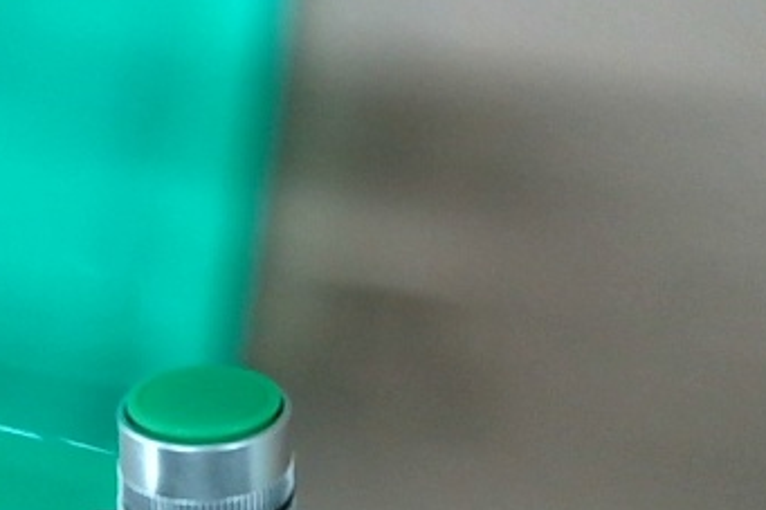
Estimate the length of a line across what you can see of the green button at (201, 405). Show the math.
Actual size ≈ 2.4 cm
Endpoints: (124, 405), (281, 405)
Size in the image = 281 - 124 = 157 px
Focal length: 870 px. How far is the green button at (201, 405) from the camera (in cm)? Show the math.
Depth = focal length × actual size / size in the image = 870 × 2.4 / 157 = 13.3 cm
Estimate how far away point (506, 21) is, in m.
0.218
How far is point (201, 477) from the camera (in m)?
0.125
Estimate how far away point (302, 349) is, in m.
0.261
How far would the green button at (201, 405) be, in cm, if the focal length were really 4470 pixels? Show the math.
Depth = focal length × actual size / size in the image = 4470 × 2.4 / 157 = 68.3 cm
